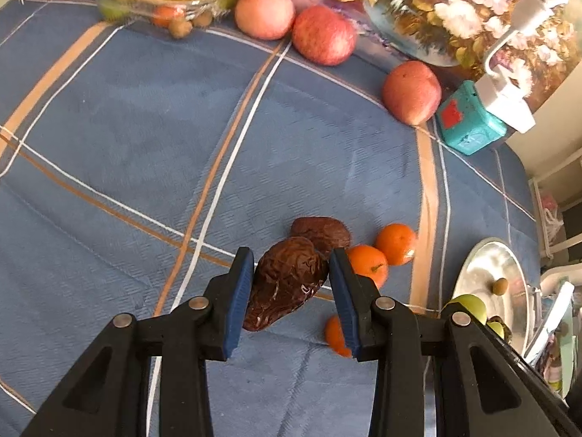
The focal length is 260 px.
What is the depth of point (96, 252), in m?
0.14
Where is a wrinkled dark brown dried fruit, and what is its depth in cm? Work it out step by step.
Location: (327, 234)
Opposite edges: (298, 218), (347, 248)
Apparent span = √((347 − 298)² + (248 − 218)²) = 57 px
Real span ≈ 4.0 cm
Depth = focal length × real span / apparent span = 260 × 4.0 / 57 = 18.2 cm
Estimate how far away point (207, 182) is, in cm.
18.5
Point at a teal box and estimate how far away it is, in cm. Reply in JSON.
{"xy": [470, 127], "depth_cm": 27.6}
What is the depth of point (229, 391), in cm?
13.0
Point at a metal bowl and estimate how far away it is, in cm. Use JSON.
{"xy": [491, 260], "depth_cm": 24.8}
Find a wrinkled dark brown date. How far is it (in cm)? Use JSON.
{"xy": [289, 274], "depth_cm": 10.8}
